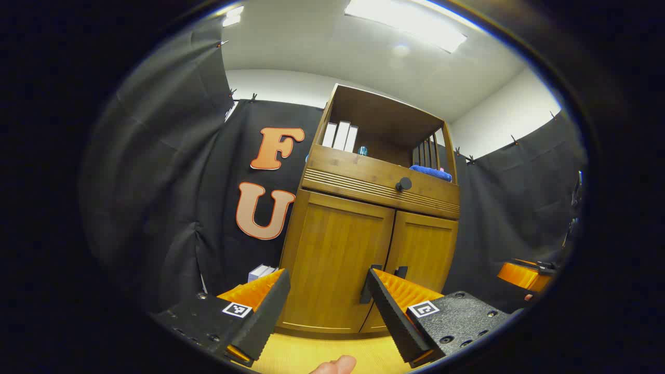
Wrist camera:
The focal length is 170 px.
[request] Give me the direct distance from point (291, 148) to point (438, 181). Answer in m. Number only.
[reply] 0.737
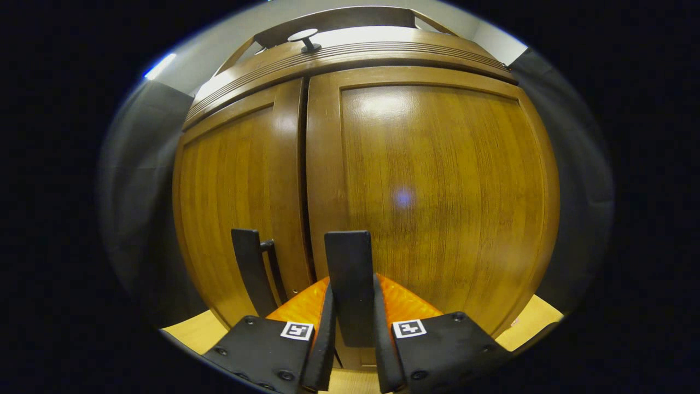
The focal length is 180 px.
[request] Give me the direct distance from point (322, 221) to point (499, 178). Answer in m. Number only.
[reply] 0.174
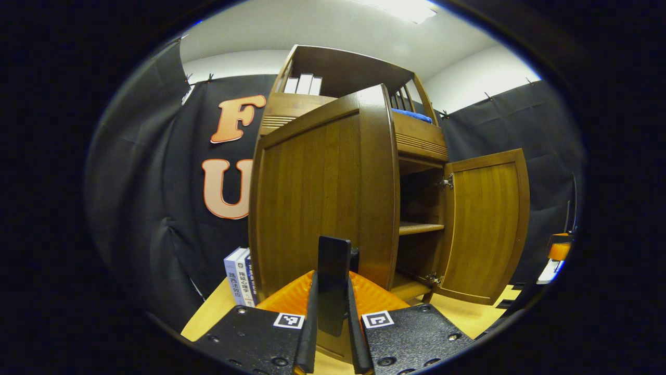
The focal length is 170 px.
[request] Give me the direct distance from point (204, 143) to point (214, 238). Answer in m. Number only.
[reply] 0.540
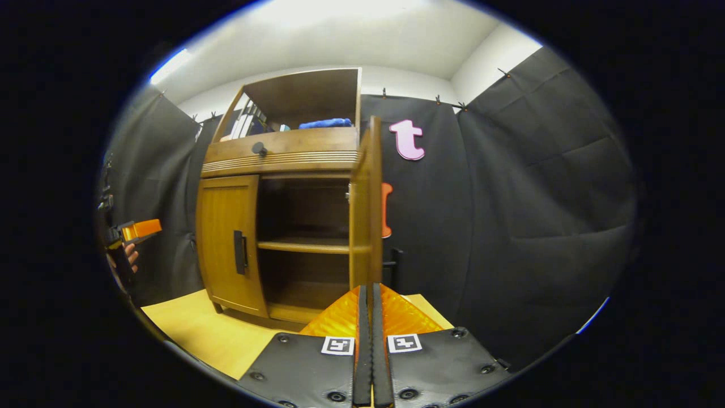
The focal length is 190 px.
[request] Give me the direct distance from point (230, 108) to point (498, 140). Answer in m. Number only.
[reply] 1.391
